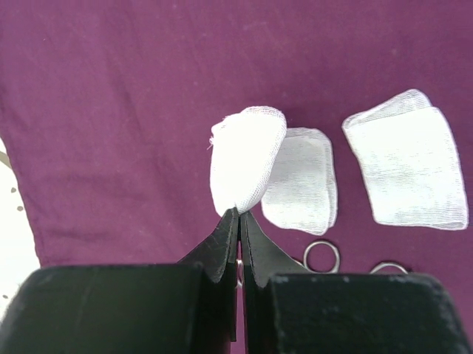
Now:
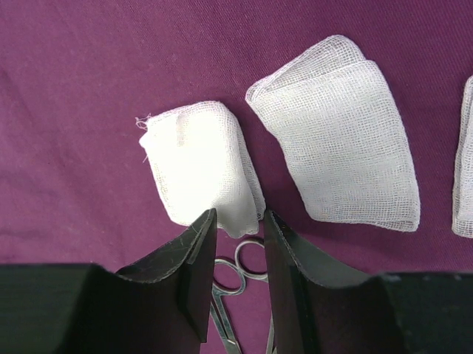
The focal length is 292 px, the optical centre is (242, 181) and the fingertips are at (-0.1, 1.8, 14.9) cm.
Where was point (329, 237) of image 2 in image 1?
[390, 238]
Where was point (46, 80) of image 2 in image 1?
[162, 102]
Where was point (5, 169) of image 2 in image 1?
[99, 173]
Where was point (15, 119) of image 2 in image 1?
[126, 131]
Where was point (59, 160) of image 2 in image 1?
[156, 167]
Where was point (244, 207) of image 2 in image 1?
[322, 211]
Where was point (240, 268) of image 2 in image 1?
[306, 267]
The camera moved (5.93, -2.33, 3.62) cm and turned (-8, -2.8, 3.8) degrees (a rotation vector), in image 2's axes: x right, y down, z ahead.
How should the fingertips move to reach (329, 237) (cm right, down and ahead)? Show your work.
In image 1: (390, 238)
Lens distortion: small
Corrected for the turn = (390, 238) rotated by (8, 2.8, -3.8) degrees = (408, 187)
Parallax in x = 408 − 329 = 79 px
Pixels from centre = 408 − 242 = 166 px
Depth = (focal length × move right − pixels from centre × move ahead) / parallax = (292 × 5.93 − 166 × 3.62) / 79 = (1731.56 − 600.92) / 79 = 1130.64 / 79 = 14.3 cm
Right of the camera = (x − centre x) × depth / focal length = (329 − 242) × 14.3 / 292 = 4.3 cm
Down from the camera = (y − centre y) × depth / focal length = (237 − 181) × 14.3 / 292 = 2.7 cm
Offset = (right, down, depth) − fingertips = (4.3, 2.7, 14.3) − (-0.1, 1.8, 14.9) = (4.4, 0.9, -0.6) cm
Between the fingers? maybe
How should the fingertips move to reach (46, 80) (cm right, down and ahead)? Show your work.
In image 1: (162, 102)
Lens distortion: small
Corrected for the turn = (162, 102) rotated by (8, 2.8, -3.8) degrees = (167, 63)
Parallax in x = 167 − 46 = 121 px
Pixels from centre = 167 − 242 = -75 px
Depth = (focal length × move right − pixels from centre × move ahead) / parallax = (292 × 5.93 − (-75) × 3.62) / 121 = (1731.56 − (-271.5)) / 121 = 2003.06 / 121 = 16.6 cm
Right of the camera ≈ -11.4 cm
Down from the camera ≈ -5.8 cm
Offset = (right, down, depth) − fingertips = (-11.4, -5.8, 16.6) − (-0.1, 1.8, 14.9) = (-11.3, -7.6, 1.7) cm
Between the fingers? no
